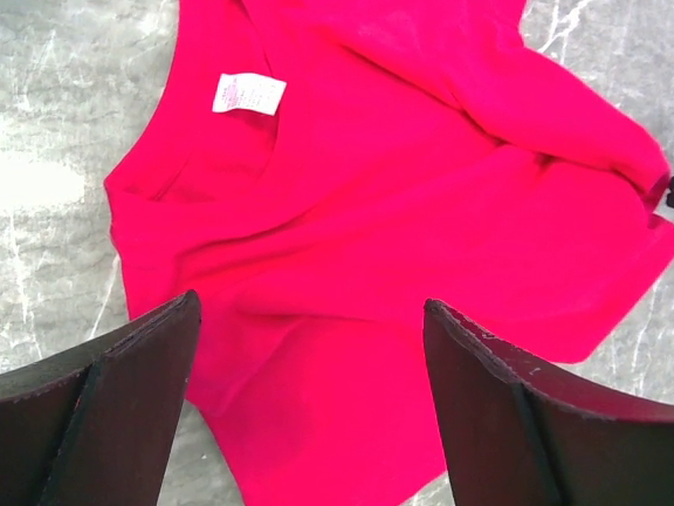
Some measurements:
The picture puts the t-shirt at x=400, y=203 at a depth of 32.8 cm.
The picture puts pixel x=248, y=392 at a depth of 27.7 cm.
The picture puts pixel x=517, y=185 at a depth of 39.3 cm.
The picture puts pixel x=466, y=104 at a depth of 35.8 cm.
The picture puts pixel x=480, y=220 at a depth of 37.0 cm.
